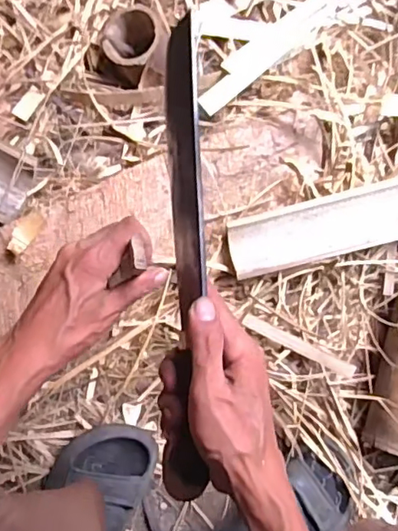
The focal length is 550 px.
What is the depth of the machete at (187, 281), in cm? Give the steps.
Edges: (184, 15), (190, 486)
Physical size ≈ 31.9 cm
Size in pixels = √((190 − 184)² + (486 − 15)²) = 471 px
Depth = focal length × physical size / size in pixels = 550 × 31.9 / 471 = 37.3 cm
